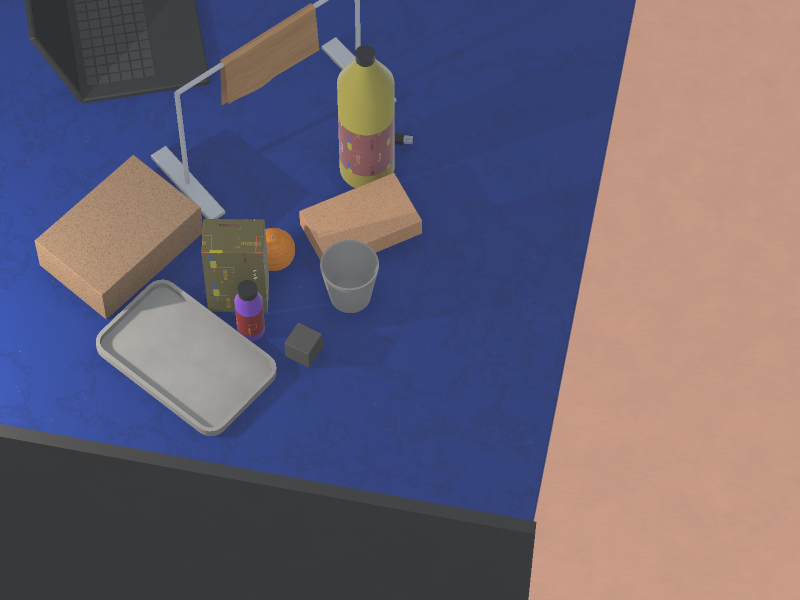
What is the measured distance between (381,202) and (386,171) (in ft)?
0.207

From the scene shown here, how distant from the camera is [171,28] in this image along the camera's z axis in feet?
14.521

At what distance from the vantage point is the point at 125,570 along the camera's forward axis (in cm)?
422.4

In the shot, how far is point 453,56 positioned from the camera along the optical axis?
4.412 m

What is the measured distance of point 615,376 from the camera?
4846mm

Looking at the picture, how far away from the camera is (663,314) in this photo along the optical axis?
491.3 centimetres

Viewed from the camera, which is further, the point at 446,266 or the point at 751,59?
the point at 751,59

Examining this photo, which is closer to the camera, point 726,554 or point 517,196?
point 517,196

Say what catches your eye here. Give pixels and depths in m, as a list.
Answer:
- block (303, 345): 4.080 m
- tray (186, 357): 4.115 m

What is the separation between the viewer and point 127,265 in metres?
4.117

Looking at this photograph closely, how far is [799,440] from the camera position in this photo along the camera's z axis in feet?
15.680

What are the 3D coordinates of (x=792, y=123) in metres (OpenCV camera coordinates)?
(0.754, -0.339, 5.132)

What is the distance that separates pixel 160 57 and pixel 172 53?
2.1cm

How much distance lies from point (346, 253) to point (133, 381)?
38.3 cm

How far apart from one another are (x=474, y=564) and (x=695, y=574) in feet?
2.654

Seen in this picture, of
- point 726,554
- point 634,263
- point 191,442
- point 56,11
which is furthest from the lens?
point 634,263

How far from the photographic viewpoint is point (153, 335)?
4135 millimetres

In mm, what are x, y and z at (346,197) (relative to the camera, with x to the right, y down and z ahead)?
(-85, -162, 4222)
